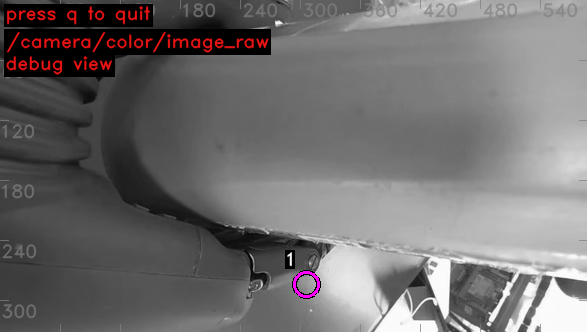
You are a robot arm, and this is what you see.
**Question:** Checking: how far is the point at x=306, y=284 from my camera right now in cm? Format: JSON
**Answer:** {"value_cm": 44.0}

